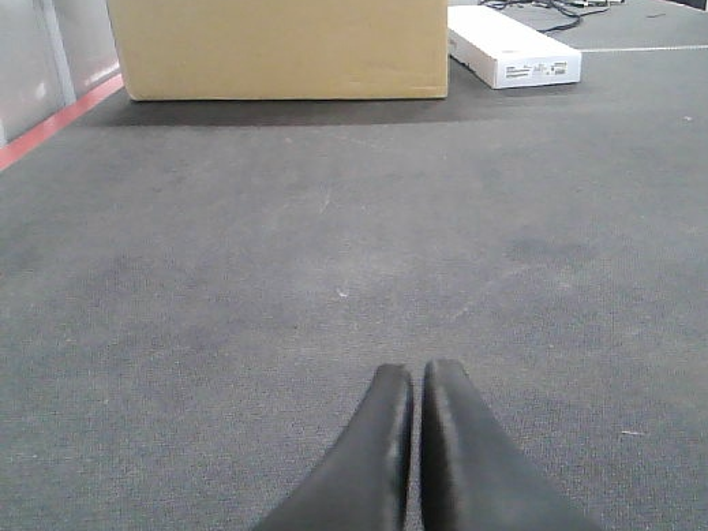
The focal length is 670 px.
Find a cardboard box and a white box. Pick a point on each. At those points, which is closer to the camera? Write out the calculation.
Cardboard box: at (216, 19), depth ≈ 80.6 cm
White box: at (505, 51), depth ≈ 93.8 cm
Depths: 80.6 < 93.8
Closer: cardboard box
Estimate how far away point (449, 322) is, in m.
0.44
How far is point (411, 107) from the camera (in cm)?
78.0
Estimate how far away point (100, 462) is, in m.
0.33
